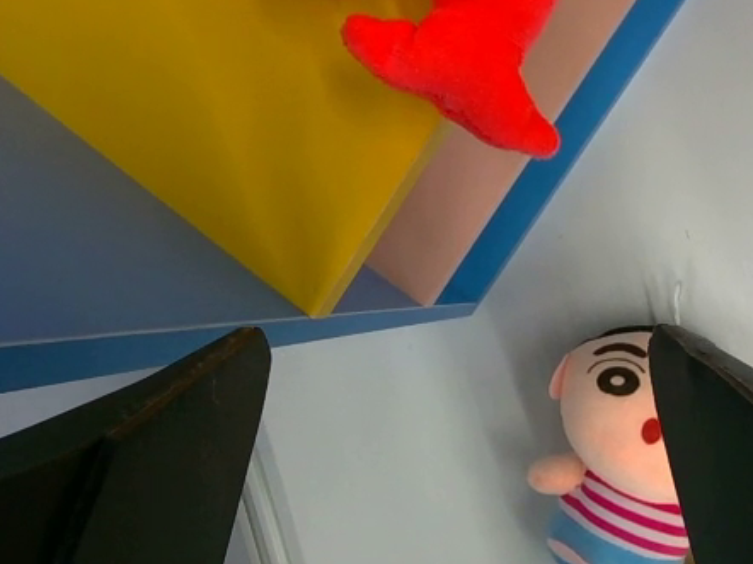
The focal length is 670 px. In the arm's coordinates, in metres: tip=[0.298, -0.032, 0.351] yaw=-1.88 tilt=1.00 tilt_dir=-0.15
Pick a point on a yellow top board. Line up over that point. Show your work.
Yellow top board: pixel (138, 5)
Where the gripper would land: (581, 333)
Offset right in the image ≈ -0.136 m
Offset up in the image ≈ 0.124 m
Image right, in the arm's axes = (cos(yaw), sin(yaw)) = (cos(-1.88), sin(-1.88)) = (-0.304, -0.953)
Image up, in the arm's axes = (-sin(yaw), cos(yaw)) = (0.953, -0.304)
Move = offset right * image right + offset up * image up = -0.136 * (-0.304, -0.953) + 0.124 * (0.953, -0.304) = (0.160, 0.092) m
Goal = tip + move = (0.298, -0.032) + (0.160, 0.092) = (0.458, 0.060) m
Length of the move = sqrt(0.160^2 + 0.092^2) = 0.185 m
Already lined up (within 0.02 m)? 0.185 >= 0.02, so no
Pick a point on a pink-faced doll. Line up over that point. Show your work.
Pink-faced doll: pixel (619, 539)
Where the gripper would land: (581, 333)
Offset right in the image ≈ 0.025 m
Offset up in the image ≈ -0.121 m
Image right, in the arm's axes = (cos(yaw), sin(yaw)) = (cos(-1.88), sin(-1.88)) = (-0.304, -0.953)
Image up, in the arm's axes = (-sin(yaw), cos(yaw)) = (0.953, -0.304)
Move = offset right * image right + offset up * image up = 0.025 * (-0.304, -0.953) + (-0.121) * (0.953, -0.304) = (-0.123, 0.013) m
Goal = tip + move = (0.298, -0.032) + (-0.123, 0.013) = (0.175, -0.019) m
Length of the move = sqrt((-0.123)^2 + 0.013^2) = 0.124 m
Already lined up (within 0.02 m)? 0.124 >= 0.02, so no
